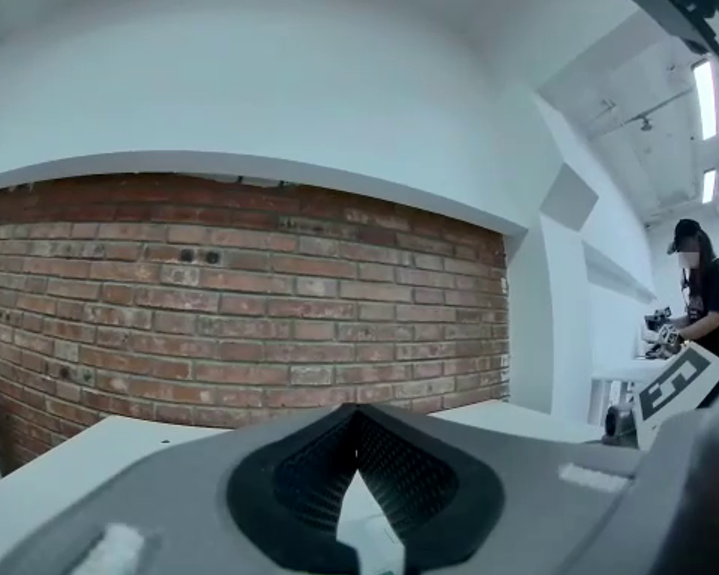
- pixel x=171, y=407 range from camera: 40.7 centimeters.
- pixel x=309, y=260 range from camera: 58.7 centimeters.
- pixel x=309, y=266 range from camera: 58.4 centimeters.
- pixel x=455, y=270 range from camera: 74.9 centimeters.
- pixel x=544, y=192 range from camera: 68.0 centimeters.
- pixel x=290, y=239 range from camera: 57.8 centimeters.
